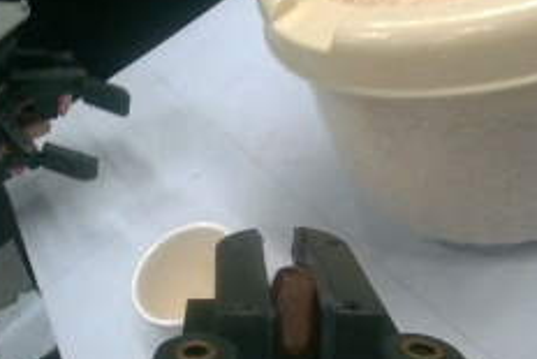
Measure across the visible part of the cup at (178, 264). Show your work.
True size ≈ 5.5 cm
Edges: (163, 324), (189, 226)
Size in the image = √((189 - 163)² + (324 - 226)²) = 101 px
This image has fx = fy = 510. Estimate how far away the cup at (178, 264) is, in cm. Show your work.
Depth = focal length · true size / size in the image = 510 · 5.5 / 101 = 27.8 cm
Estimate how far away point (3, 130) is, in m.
0.361
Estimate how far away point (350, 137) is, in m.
0.244
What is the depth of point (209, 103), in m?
0.476
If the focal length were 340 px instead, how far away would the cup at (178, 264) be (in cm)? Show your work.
Depth = focal length · true size / size in the image = 340 · 5.5 / 101 = 18.5 cm
